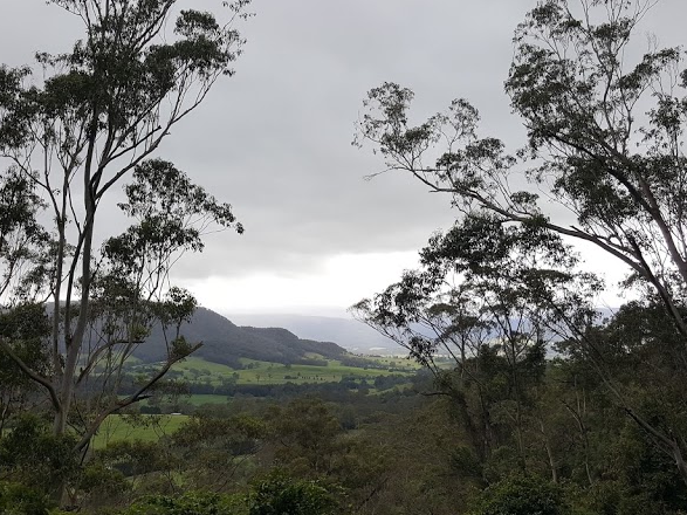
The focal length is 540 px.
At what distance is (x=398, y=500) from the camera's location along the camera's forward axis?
98.1 feet

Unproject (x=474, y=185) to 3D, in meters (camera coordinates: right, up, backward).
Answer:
(4.12, 2.27, -17.00)

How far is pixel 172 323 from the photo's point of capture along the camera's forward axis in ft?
46.8

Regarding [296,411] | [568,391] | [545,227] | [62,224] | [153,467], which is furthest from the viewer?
[568,391]

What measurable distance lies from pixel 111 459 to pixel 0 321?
8.43 metres

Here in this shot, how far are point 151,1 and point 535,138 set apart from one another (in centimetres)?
1099

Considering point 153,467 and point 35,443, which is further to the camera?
point 153,467

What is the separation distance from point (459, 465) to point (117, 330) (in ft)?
57.9

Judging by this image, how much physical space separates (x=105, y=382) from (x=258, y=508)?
9.43 m

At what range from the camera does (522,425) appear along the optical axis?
86.6ft

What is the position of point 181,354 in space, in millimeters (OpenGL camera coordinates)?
(-4024, -2401, -13291)

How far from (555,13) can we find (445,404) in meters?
19.9

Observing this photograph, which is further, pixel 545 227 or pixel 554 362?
pixel 554 362

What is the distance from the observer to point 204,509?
8658 mm

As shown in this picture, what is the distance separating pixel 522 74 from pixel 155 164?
35.0ft

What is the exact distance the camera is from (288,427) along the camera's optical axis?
25.9 metres

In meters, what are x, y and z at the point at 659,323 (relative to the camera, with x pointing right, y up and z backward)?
(11.20, -2.35, -19.15)

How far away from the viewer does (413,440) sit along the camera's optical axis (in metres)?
33.2

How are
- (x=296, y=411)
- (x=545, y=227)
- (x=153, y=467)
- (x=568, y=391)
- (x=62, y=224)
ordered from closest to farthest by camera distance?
(x=62, y=224)
(x=545, y=227)
(x=153, y=467)
(x=296, y=411)
(x=568, y=391)

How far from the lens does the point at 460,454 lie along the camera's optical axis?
84.4 ft

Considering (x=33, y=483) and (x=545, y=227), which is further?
(x=545, y=227)

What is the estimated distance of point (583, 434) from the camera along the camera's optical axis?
27.2 m

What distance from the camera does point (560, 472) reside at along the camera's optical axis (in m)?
30.6
